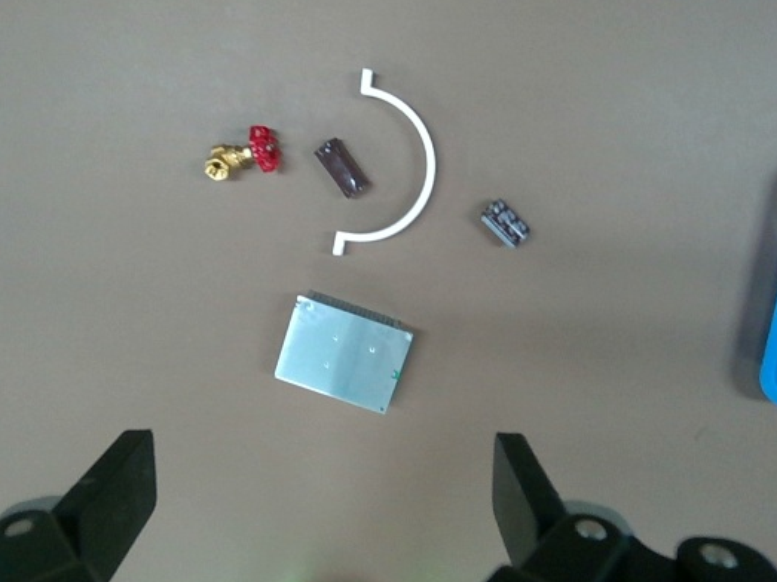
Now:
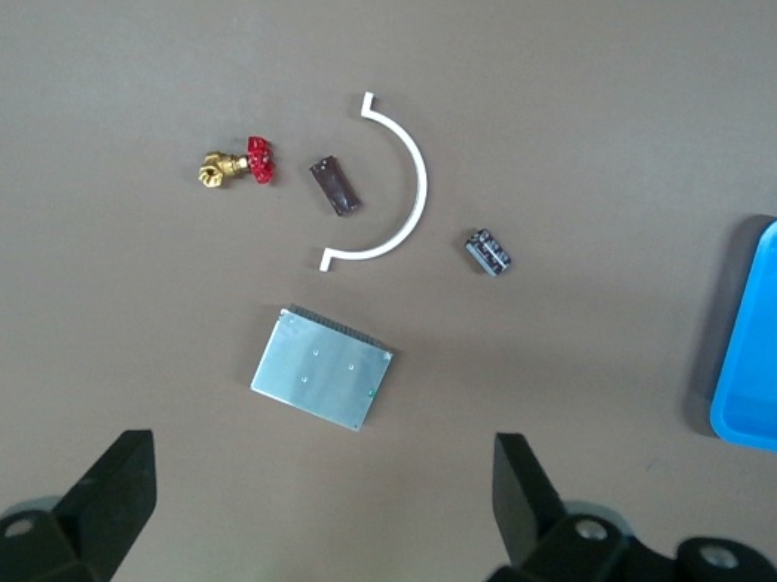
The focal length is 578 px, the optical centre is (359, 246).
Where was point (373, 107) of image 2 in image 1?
[374, 84]
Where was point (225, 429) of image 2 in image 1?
[255, 419]
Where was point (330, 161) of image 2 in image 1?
[335, 143]
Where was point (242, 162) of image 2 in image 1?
[247, 152]
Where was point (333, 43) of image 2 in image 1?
[327, 22]
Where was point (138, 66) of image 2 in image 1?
[138, 65]
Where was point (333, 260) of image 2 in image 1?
[346, 243]
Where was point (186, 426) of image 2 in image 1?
[217, 418]
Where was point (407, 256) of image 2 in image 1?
[422, 233]
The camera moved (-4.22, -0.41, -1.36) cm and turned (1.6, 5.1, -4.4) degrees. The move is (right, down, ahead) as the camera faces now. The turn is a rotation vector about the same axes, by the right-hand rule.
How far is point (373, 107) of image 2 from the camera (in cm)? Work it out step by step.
In image 1: (374, 84)
Lens distortion: small
With the camera's turn undone = (374, 84) rotated by (-1.6, -5.1, 4.4) degrees = (334, 101)
Shift in x = 334 - 373 = -39 px
Pixels from centre = 334 - 359 = -25 px
Depth = (focal length * move right - pixels from centre * move ahead) / shift = (578 * (-4.22) - (-25) * (-1.36)) / (-39) = (-2439.16 - 34) / (-39) = -2473.16 / (-39) = 63.4 cm
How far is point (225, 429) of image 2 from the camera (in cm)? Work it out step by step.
In image 1: (255, 419)
Lens distortion: small
With the camera's turn undone = (255, 419) rotated by (-1.6, -5.1, 4.4) degrees = (186, 430)
Shift in x = 186 - 225 = -39 px
Pixels from centre = 186 - 359 = -173 px
Depth = (focal length * move right - pixels from centre * move ahead) / shift = (578 * (-4.22) - (-173) * (-1.36)) / (-39) = (-2439.16 - 235.28) / (-39) = -2674.44 / (-39) = 68.6 cm
